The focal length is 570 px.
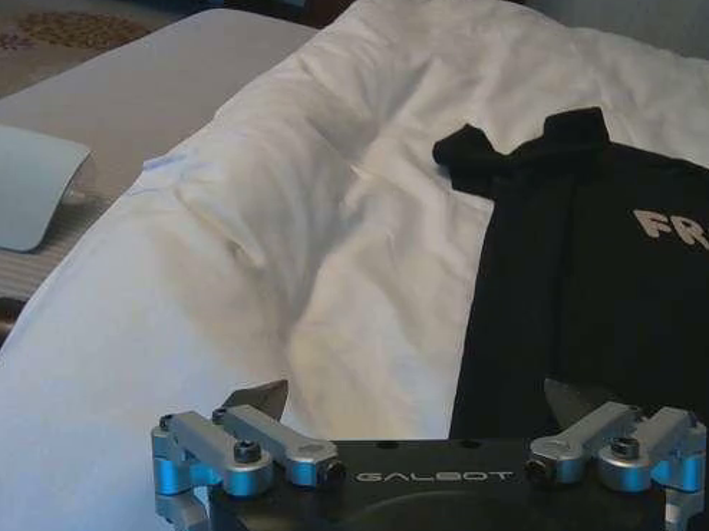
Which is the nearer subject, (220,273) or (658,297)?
(220,273)

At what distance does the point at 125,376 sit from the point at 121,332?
2.6 cm

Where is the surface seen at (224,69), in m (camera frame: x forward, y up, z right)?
(1.190, 0.408, -0.269)

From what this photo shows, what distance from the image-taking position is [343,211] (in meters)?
0.443

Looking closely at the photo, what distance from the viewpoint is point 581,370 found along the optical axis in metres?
0.356

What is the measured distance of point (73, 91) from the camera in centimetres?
96.5

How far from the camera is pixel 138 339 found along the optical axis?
0.900ft

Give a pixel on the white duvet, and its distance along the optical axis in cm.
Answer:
[312,226], 40.5 cm

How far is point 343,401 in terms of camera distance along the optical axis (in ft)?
1.027

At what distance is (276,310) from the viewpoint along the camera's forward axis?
1.088 feet

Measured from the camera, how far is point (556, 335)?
14.72 inches

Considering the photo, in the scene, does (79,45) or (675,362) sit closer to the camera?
(675,362)

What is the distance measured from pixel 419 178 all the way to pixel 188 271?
28.0cm

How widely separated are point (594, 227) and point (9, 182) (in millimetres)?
598

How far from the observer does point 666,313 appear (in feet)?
1.374

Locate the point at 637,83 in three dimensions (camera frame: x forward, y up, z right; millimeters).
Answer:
(1059, 352, 548)

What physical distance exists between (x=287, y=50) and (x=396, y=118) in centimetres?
80.9

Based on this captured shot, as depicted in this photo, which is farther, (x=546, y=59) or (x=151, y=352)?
(x=546, y=59)
